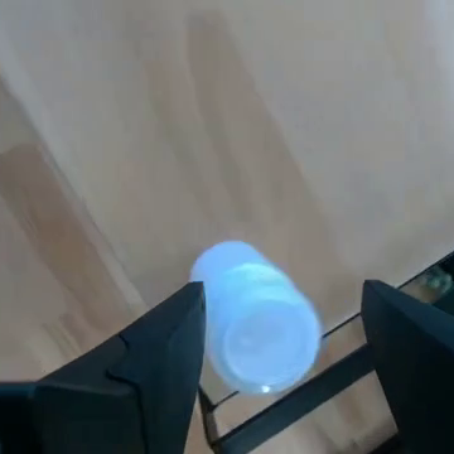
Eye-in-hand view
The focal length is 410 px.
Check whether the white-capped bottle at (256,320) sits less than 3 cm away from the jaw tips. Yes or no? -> yes
